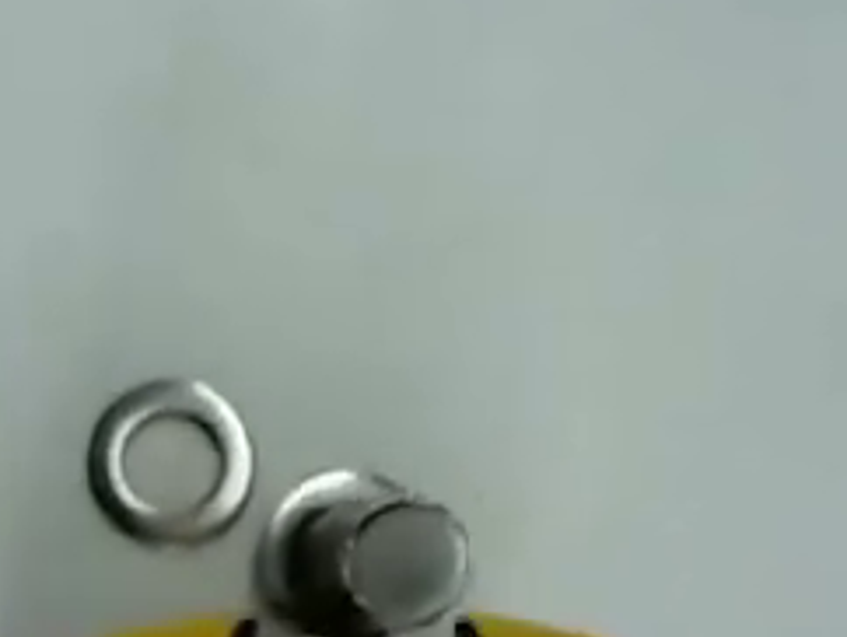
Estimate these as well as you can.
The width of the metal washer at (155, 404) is 0.04 m.
